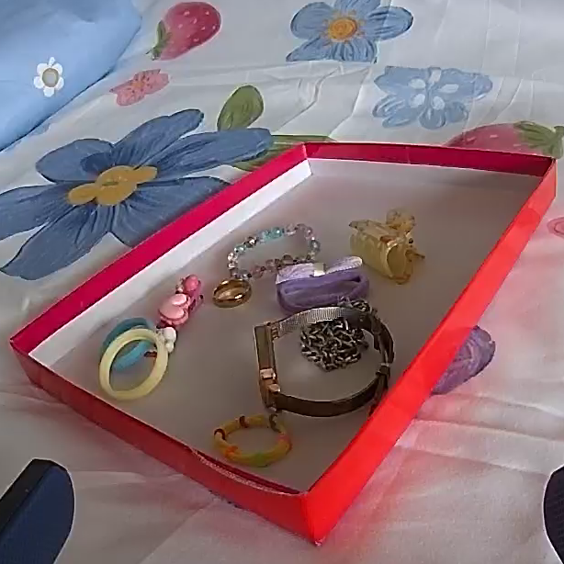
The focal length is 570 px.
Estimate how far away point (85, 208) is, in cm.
46.1
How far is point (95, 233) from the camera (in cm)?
42.7
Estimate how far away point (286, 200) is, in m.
0.419
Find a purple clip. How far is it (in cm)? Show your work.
Pixel: (305, 287)
Opposite edges: (276, 292), (366, 274)
Apparent size = √((366 − 276)² + (292 − 274)²) = 92 px
Physical size ≈ 4.9 cm
Depth = focal length × physical size / apparent size = 570 × 4.9 / 92 = 30.4 cm
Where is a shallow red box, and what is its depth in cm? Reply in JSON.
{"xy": [474, 204], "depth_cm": 35.4}
